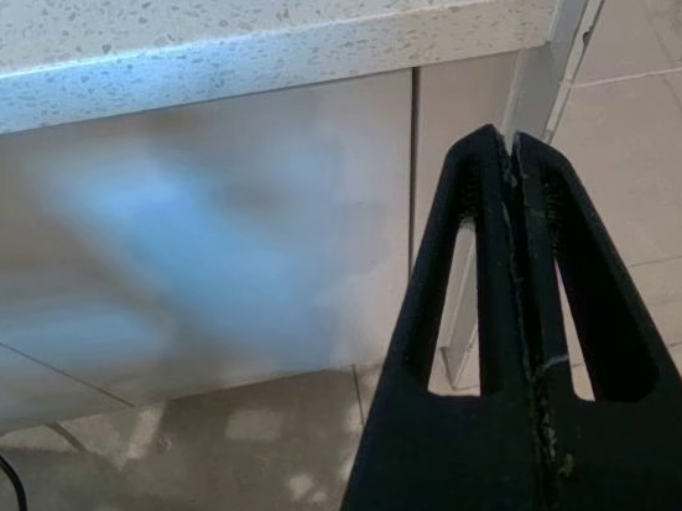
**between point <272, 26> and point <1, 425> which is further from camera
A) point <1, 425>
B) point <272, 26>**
A

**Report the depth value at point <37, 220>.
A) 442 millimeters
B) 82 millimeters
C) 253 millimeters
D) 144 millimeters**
A

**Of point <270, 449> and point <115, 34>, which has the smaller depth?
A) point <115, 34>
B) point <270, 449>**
A

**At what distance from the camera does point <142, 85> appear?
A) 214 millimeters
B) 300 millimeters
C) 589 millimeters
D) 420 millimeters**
B

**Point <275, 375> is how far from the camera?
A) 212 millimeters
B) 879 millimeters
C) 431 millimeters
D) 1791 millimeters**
B

